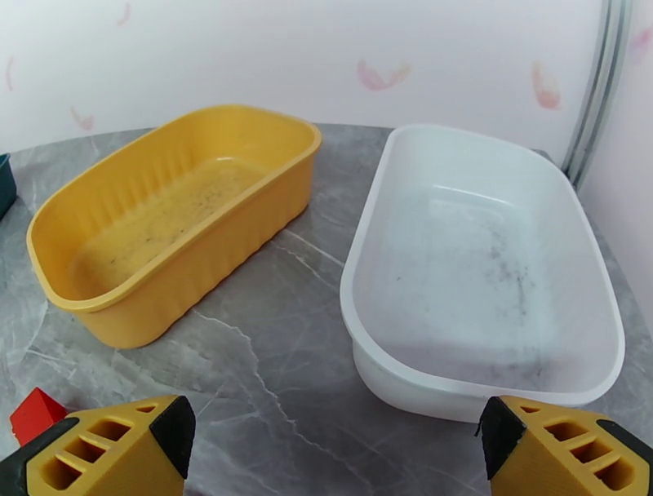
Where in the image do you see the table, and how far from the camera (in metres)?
(269, 368), 0.193 metres

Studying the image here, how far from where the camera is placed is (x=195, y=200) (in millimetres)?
301

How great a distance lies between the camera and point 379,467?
0.498ft

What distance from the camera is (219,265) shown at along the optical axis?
218 millimetres

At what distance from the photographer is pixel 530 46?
1.045ft

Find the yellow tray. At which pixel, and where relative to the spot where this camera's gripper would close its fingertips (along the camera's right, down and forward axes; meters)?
(204,270), offset (-0.083, -0.036, 0.115)

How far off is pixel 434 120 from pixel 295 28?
212 millimetres

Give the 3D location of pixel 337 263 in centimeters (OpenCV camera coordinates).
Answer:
(0.2, 1.0, 25.4)

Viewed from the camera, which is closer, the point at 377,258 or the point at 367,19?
the point at 377,258

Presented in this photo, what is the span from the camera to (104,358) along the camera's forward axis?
18.5 cm

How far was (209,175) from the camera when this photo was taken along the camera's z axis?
32.9 centimetres

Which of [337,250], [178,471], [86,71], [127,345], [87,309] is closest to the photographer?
[178,471]

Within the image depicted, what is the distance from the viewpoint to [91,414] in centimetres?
6.6

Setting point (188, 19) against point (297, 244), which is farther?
point (188, 19)

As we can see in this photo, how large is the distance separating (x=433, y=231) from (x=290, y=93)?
0.865 ft

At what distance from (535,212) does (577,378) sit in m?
0.17

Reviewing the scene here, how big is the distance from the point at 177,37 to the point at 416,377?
464 mm

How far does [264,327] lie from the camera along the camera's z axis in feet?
0.70

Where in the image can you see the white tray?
[408,384]

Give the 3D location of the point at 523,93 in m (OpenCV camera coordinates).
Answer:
(0.250, -0.207, 0.366)
